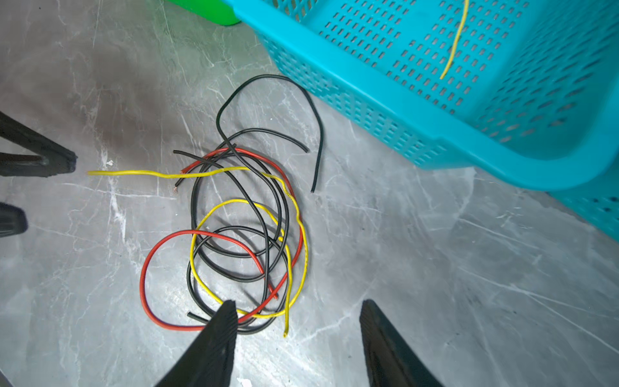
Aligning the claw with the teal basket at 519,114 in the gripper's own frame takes 14.6 centimetres to the right and 6.4 centimetres up.
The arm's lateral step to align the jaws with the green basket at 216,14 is 10.2 centimetres to the left.
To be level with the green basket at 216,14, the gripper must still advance 24.4 centimetres.
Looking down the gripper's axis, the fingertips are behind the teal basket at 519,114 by 9.1 centimetres.
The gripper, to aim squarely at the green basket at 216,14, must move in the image up.
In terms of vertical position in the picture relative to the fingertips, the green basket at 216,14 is further up.
